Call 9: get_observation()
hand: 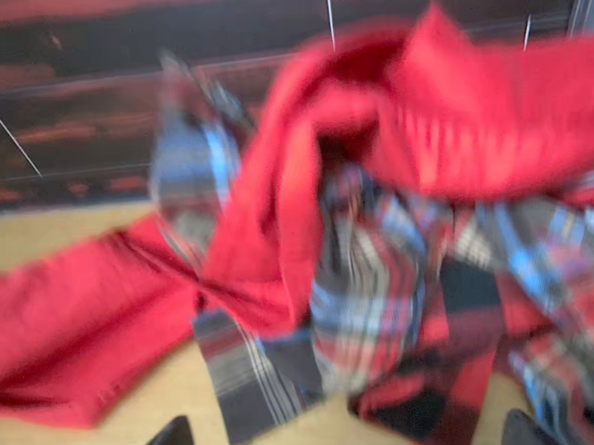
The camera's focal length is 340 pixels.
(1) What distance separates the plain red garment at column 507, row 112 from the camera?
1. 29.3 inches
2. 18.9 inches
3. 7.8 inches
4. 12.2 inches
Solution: 3.
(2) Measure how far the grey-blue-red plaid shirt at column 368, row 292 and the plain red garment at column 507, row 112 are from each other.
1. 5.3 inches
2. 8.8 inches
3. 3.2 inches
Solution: 1.
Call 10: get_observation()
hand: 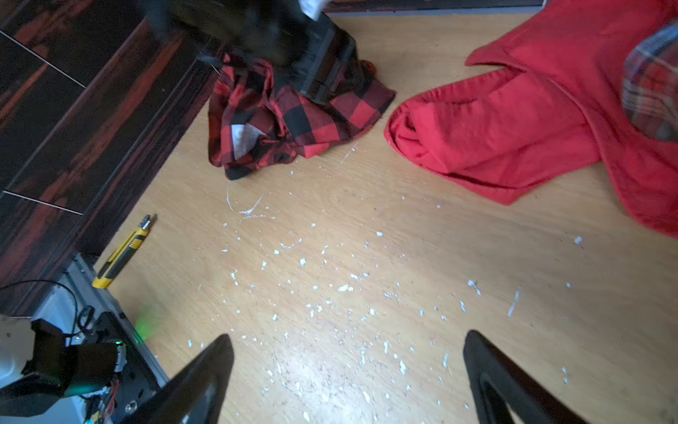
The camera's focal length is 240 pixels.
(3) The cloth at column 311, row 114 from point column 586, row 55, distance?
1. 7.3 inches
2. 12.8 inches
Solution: 2.
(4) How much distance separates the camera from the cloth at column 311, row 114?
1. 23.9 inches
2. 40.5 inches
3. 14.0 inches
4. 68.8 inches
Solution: 3.
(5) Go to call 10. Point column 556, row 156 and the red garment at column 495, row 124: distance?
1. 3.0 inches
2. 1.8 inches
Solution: 1.
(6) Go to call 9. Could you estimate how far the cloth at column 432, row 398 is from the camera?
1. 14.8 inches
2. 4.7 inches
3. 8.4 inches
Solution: 3.
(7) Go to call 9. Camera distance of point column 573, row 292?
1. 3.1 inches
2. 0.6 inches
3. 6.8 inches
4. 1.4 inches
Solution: 3.
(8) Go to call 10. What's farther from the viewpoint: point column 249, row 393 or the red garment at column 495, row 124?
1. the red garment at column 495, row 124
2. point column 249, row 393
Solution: 2.
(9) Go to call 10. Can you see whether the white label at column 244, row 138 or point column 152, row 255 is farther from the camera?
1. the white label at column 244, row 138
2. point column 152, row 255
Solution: 2.
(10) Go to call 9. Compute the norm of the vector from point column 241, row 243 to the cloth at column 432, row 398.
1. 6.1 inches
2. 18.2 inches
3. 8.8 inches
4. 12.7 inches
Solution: 1.
